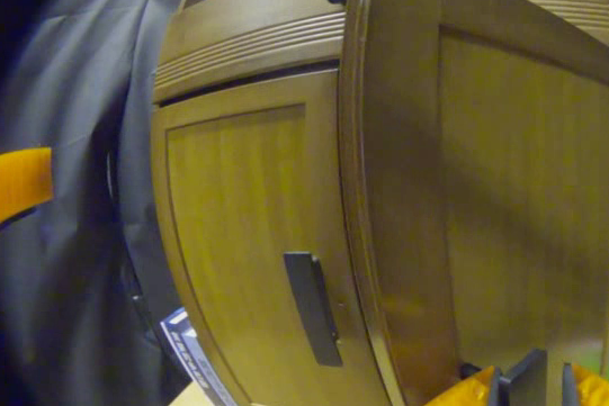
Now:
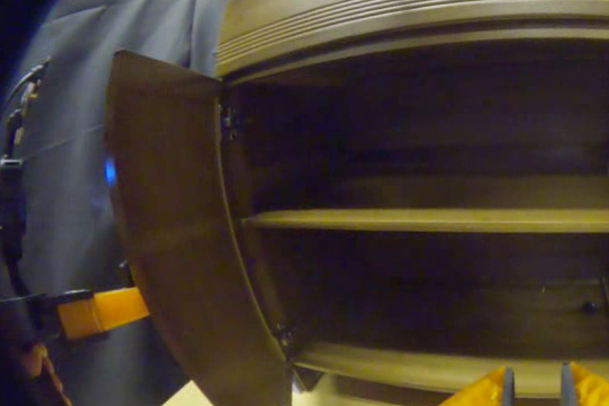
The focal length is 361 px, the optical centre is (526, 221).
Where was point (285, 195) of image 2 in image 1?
hidden
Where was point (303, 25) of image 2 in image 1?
[249, 46]
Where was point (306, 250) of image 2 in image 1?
hidden
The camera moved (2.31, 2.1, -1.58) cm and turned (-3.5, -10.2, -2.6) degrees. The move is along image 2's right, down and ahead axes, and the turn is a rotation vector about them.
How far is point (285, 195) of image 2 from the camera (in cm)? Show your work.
Match in image 1: hidden, so can't triangulate
Depth ≈ 48.1 cm
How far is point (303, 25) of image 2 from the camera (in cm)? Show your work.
Match in image 1: (249, 46)
Lens distortion: too large to triangulate
Depth ≈ 29.2 cm
